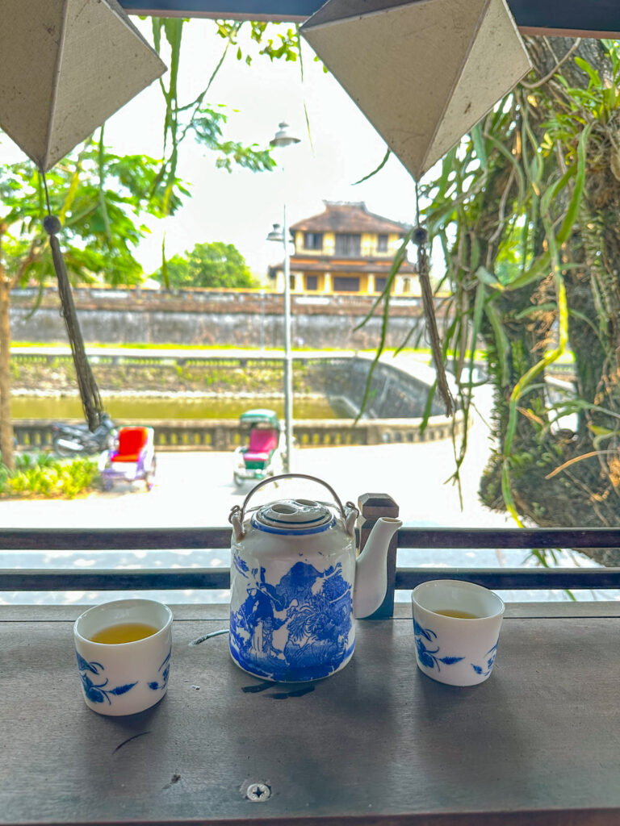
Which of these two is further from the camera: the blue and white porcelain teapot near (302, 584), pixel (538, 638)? Pixel (538, 638).
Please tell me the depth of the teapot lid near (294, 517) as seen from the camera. Roughly 51.0 cm from the viewpoint.
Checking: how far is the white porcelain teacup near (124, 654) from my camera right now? The white porcelain teacup near (124, 654) sits about 47.0 cm away.
